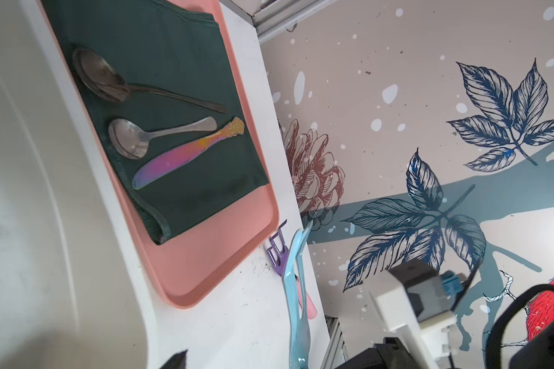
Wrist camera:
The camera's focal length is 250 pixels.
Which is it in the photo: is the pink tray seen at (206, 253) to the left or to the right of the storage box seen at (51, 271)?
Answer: Right
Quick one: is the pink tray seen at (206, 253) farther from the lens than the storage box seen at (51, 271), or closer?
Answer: Farther
